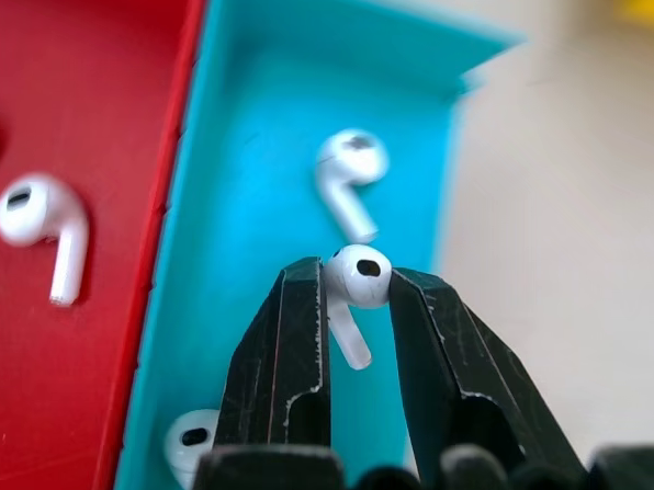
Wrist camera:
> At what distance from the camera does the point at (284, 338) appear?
About 6.9 centimetres.
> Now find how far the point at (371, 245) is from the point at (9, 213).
I get 9.6 centimetres.
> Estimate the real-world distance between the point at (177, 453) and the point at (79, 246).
It comes to 6.0 centimetres.
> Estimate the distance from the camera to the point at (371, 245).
The point at (371, 245) sits about 12.9 centimetres away.
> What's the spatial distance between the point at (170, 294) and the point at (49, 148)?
Somewhere around 5.8 centimetres.
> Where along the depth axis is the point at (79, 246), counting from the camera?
The camera is 11.5 centimetres from the point at (79, 246).
